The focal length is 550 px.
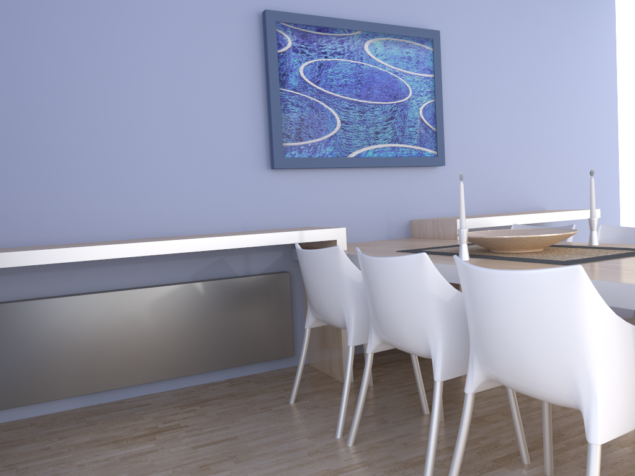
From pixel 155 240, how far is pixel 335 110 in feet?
4.52

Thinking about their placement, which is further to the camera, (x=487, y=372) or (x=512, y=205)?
(x=512, y=205)

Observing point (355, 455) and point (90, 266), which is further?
point (90, 266)

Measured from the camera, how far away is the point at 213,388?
299 centimetres

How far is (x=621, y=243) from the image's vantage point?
9.08 ft

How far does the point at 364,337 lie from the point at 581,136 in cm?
311

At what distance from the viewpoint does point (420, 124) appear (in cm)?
364

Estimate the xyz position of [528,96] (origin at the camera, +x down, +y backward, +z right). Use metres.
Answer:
(-1.07, -4.16, 1.59)

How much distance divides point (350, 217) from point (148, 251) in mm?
1411

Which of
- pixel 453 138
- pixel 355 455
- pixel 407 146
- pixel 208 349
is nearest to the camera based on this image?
pixel 355 455

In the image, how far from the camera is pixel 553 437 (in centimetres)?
217

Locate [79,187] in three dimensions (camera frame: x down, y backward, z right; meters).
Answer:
(-0.26, -2.78, -1.20)

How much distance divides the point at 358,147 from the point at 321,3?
2.97 feet

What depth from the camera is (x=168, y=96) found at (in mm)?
2966

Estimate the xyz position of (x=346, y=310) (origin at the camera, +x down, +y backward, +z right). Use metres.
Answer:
(0.31, -2.34, 0.12)

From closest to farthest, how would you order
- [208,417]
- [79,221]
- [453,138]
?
1. [208,417]
2. [79,221]
3. [453,138]

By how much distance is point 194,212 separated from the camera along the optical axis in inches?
120

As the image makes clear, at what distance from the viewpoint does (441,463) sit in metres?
2.00

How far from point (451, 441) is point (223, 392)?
1278mm

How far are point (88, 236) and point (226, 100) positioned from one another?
105 centimetres

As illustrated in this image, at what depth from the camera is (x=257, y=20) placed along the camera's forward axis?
10.4 ft

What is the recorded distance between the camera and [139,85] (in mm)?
2898

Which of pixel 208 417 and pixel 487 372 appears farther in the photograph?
pixel 208 417
